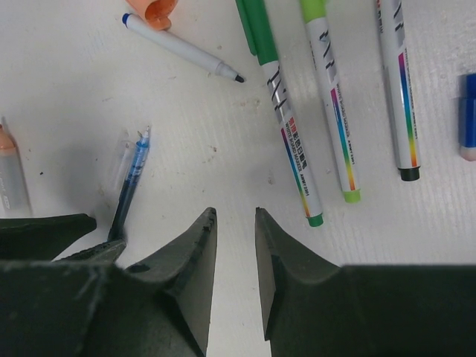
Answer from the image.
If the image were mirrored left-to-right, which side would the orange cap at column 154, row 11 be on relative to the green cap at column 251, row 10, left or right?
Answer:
right
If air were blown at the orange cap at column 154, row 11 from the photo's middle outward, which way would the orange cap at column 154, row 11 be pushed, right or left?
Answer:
left
